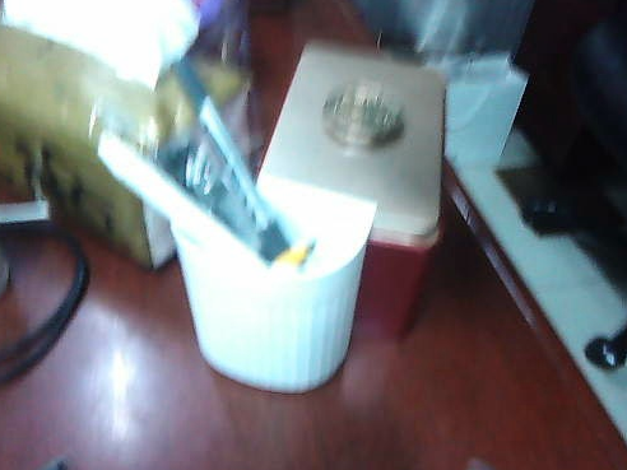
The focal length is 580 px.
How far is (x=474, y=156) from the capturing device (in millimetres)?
1617

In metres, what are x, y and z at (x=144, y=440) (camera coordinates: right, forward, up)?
(-0.083, 0.284, -0.101)

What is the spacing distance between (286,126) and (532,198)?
49.88 inches

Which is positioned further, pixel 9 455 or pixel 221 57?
pixel 221 57

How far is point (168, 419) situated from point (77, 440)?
0.044m

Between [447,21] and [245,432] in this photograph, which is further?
[447,21]

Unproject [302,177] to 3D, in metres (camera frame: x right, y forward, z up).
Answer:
(-0.005, 0.291, 0.029)

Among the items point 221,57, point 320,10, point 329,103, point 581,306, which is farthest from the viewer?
point 581,306

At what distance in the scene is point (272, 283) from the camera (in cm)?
23.9

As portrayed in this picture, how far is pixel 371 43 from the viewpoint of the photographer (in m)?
0.580

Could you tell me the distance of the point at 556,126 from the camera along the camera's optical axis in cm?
145.3

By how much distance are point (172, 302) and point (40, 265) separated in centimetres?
8.8

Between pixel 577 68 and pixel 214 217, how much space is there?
3.433ft

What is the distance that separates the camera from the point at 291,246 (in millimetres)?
265

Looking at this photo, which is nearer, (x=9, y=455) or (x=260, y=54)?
(x=9, y=455)

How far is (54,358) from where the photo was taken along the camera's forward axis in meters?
0.314

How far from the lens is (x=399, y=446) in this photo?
288mm

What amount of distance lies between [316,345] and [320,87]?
160 millimetres

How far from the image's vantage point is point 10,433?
28.3cm

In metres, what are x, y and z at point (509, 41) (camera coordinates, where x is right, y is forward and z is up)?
(0.539, 1.616, 0.533)

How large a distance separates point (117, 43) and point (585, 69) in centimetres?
97.9

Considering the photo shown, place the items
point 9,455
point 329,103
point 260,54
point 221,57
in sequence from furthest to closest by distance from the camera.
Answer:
1. point 260,54
2. point 221,57
3. point 329,103
4. point 9,455

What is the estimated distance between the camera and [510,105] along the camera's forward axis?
1.521 meters
